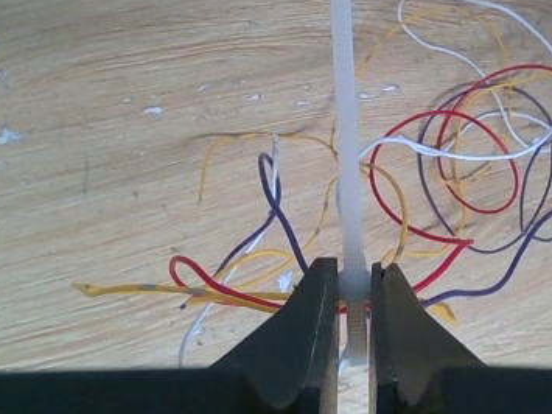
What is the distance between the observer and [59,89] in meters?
0.305

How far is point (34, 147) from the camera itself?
0.303 meters

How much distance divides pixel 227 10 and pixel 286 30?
0.033m

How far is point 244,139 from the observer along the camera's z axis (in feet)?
1.070

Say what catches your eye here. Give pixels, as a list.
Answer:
- wires [479, 161]
- zip tie [341, 67]

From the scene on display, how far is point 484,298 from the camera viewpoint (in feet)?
1.189

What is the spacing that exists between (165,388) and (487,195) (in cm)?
35.5

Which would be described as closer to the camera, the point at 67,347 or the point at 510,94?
the point at 67,347

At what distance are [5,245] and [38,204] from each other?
23 millimetres

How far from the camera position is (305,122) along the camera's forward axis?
1.095 ft

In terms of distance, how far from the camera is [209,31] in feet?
1.054

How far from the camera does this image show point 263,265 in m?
0.330

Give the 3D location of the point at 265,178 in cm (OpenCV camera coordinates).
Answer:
(-0.5, -1.5, 32.9)

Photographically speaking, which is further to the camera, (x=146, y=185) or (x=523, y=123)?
(x=523, y=123)

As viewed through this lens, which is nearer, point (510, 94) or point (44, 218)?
point (44, 218)

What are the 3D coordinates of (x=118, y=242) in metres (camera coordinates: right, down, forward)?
(-0.076, 0.017, 0.312)

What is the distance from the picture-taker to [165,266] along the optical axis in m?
0.318

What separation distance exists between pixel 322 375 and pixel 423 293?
0.940 feet
